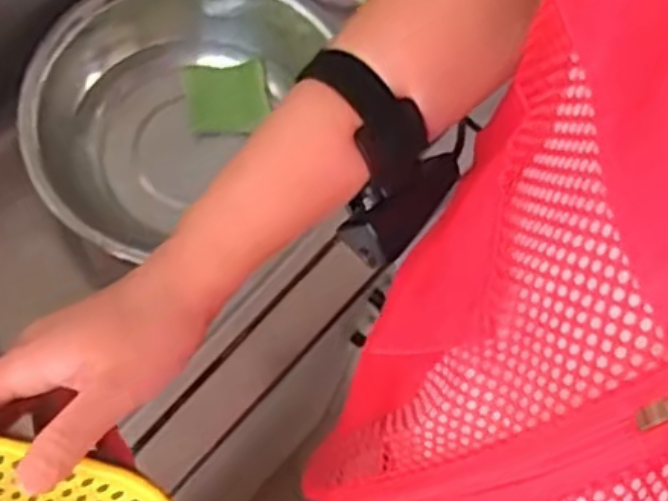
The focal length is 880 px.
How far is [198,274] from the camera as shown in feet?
1.324

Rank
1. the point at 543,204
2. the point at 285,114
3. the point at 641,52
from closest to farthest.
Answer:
the point at 641,52 → the point at 543,204 → the point at 285,114

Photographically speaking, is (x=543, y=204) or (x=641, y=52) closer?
(x=641, y=52)

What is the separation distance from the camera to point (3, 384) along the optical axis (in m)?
0.384

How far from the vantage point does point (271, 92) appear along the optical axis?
0.972 meters

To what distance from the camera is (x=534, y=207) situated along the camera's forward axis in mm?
382

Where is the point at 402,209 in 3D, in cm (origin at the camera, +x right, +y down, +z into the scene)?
(3.5, -2.1, 47.2)

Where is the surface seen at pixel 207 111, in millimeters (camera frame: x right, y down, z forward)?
(-143, -153, 990)

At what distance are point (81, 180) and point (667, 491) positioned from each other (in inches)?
30.19

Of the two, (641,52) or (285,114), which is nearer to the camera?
(641,52)

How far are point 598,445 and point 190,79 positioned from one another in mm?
748

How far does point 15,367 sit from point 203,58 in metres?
0.647

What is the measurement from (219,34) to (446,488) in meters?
0.668

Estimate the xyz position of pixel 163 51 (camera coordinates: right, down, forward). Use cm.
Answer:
(-19.1, -21.9, 98.2)

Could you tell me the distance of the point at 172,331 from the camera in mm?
388

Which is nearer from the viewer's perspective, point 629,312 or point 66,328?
point 629,312

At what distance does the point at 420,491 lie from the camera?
1.461 ft

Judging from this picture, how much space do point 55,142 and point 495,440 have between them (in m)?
0.681

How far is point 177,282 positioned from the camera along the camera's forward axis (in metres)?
0.397

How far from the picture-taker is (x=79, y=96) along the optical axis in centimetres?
93.7

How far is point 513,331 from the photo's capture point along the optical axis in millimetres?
375

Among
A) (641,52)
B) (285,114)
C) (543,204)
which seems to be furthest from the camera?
(285,114)

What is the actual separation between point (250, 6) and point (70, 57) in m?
0.194
